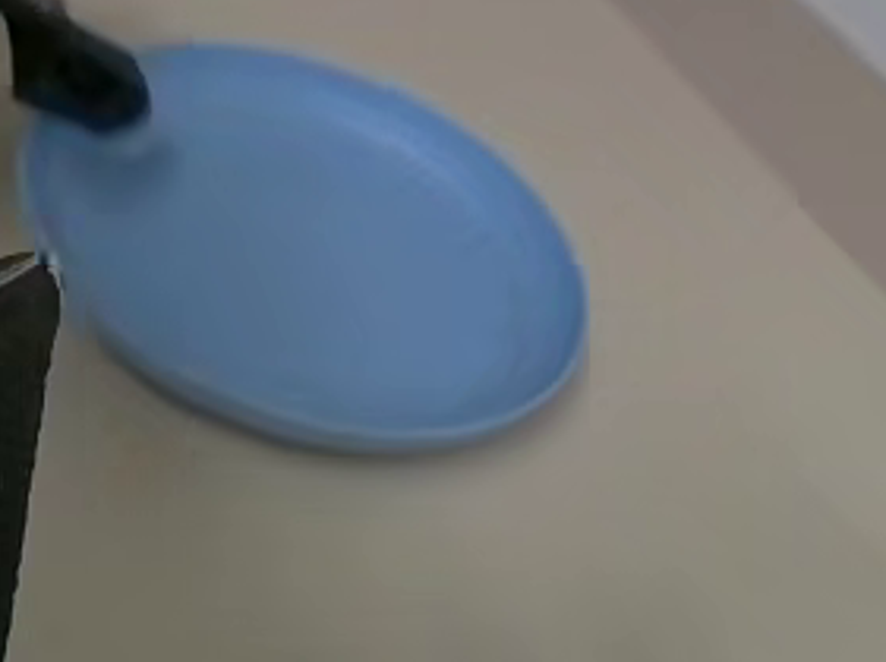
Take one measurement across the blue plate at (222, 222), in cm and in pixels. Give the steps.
Physical span ≈ 19.4 cm
Edges: (23, 150), (583, 354)
Apparent span = √((583 − 23)² + (354 − 150)²) = 596 px
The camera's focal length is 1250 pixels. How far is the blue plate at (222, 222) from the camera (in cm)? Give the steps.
Distance = focal length × physical span ÷ apparent span = 1250 × 19.4 ÷ 596 = 40.7 cm
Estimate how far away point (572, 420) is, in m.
0.412
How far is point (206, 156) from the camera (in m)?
0.450
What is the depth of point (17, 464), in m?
0.091
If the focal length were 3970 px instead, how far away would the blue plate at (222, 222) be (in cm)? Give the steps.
Distance = focal length × physical span ÷ apparent span = 3970 × 19.4 ÷ 596 = 129.2 cm
